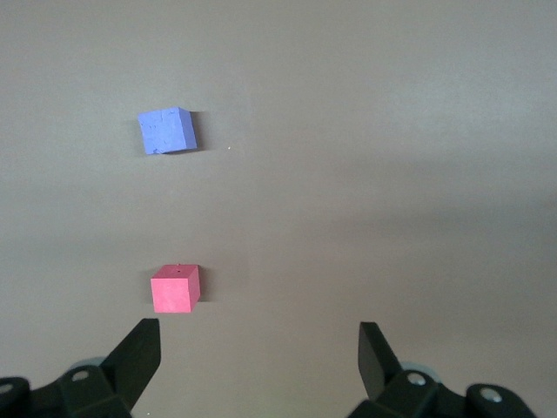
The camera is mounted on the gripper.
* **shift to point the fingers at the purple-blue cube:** left by 15.4 centimetres, up by 15.5 centimetres
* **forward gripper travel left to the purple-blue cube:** 33.4 centimetres
